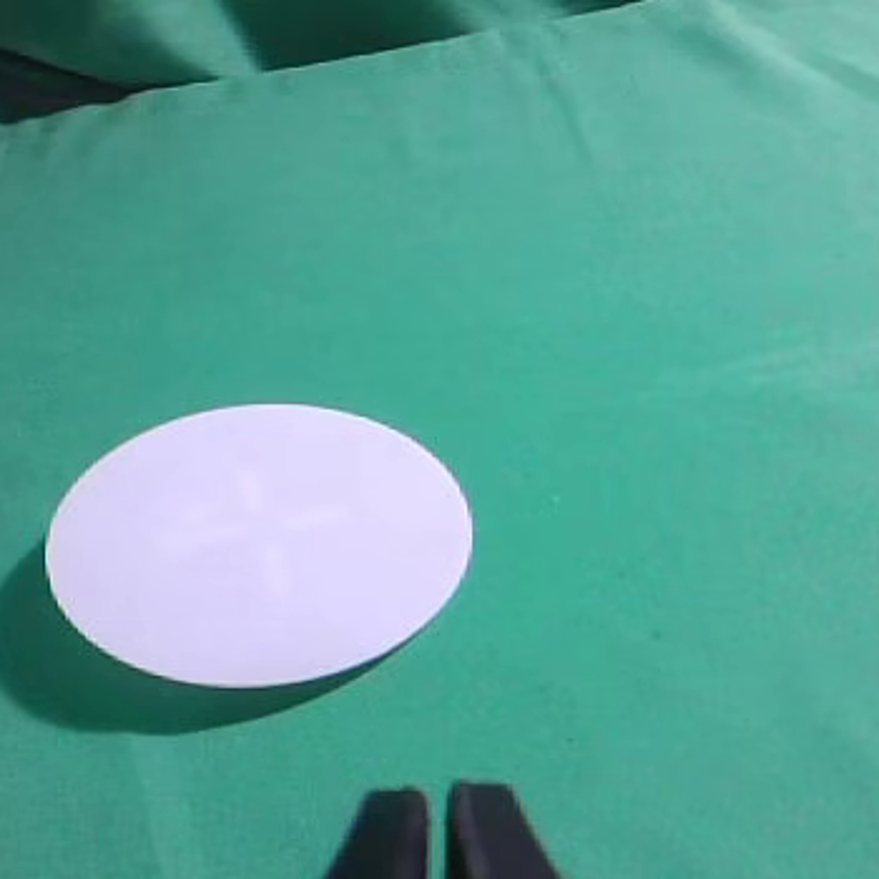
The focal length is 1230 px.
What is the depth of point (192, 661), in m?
0.314
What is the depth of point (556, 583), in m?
0.327
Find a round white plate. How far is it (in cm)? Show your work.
Location: (254, 546)
Edges: (46, 546), (470, 546)
Span in pixels = 470 - 46 = 424 px
Actual span: about 11.9 cm
Depth = focal length * actual span / span in pixels = 1230 * 11.9 / 424 = 34.5 cm
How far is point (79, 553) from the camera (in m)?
0.345
